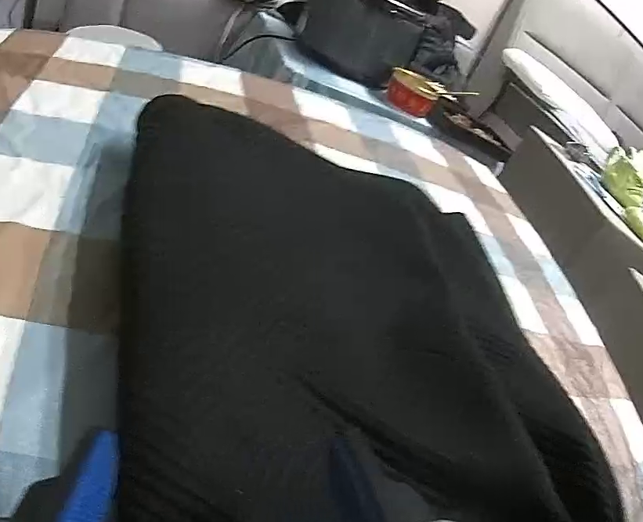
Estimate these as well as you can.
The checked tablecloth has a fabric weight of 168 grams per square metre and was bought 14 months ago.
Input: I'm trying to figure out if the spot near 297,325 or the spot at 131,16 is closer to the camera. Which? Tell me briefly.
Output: Closer: the spot near 297,325
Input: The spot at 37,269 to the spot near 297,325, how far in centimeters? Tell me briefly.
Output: Around 13.4cm.
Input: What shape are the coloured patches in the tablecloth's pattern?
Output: Squares and rectangles
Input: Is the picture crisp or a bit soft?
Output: A bit soft
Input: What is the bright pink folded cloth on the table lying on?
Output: The folded cloth is black, not bright pink, and it lies on a checked tablecloth.
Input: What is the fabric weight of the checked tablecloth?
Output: The checked tablecloth has a fabric weight of 168 grams per square metre.
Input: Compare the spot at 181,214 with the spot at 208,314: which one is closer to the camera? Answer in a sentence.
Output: The spot at 208,314 is closer to the camera.
